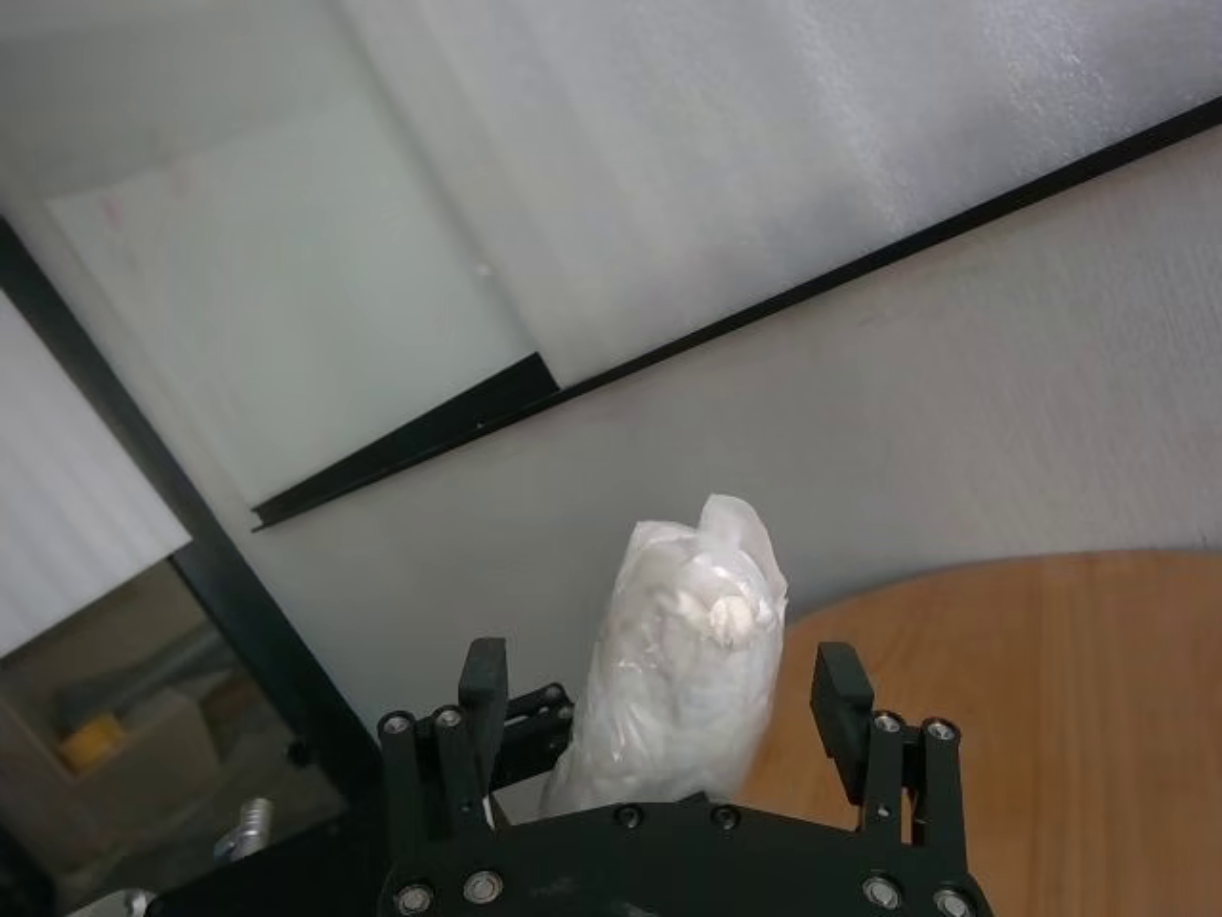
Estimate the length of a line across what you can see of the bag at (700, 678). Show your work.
Actual span ≈ 4.7 cm
Endpoints: (593, 642), (772, 703)
Apparent span = sqrt((772 - 593)^2 + (703 - 642)^2) = 189 px
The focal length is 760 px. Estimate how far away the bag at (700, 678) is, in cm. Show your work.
Depth = focal length * actual span / apparent span = 760 * 4.7 / 189 = 18.9 cm
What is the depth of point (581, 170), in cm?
59.2
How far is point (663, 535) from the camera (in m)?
0.191
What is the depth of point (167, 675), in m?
2.398
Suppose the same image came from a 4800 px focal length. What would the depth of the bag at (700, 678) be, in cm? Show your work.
Depth = focal length * actual span / apparent span = 4800 * 4.7 / 189 = 119.4 cm
